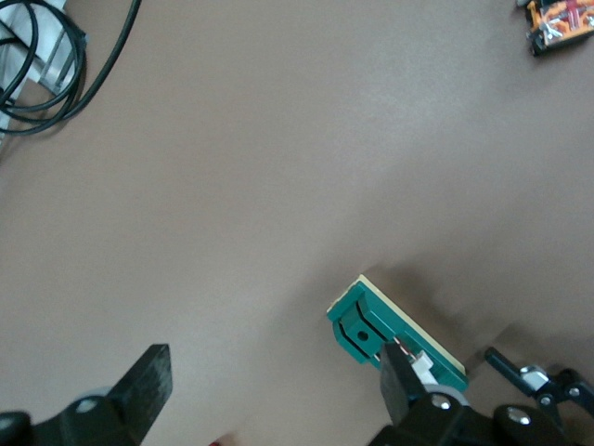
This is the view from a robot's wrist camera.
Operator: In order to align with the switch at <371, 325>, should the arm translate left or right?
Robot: right
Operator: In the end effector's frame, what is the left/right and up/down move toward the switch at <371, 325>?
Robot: 0.068 meters right, 0.031 meters down
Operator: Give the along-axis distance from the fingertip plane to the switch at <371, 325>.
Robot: about 0.110 meters
